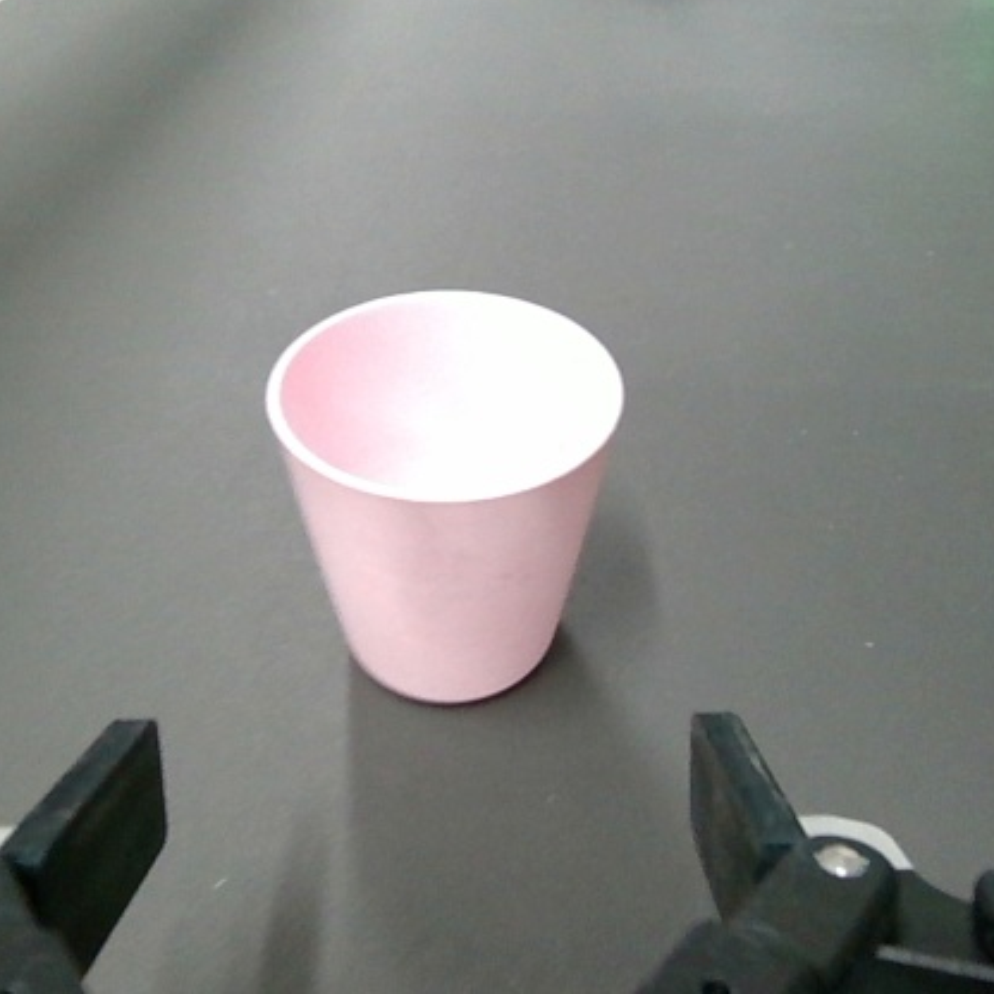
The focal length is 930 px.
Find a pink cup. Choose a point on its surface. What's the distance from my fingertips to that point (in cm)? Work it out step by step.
Where the fingertips would meet: at (432, 780), depth ≈ 16.4 cm
Pink cup: at (443, 421), depth ≈ 24.0 cm
Forward = object depth − fingertip depth = 24.0 − 16.4 = 7.6 cm
Right of the fingertips ≈ -0.2 cm
Down from the fingertips ≈ -6.4 cm
Straight-line distance = √(forward² + right² + down²) = √(7.6² + (-0.2)² + (-6.4)²) = 9.9 cm
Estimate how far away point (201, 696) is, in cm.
23.2
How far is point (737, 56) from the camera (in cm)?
65.0
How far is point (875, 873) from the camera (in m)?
0.104
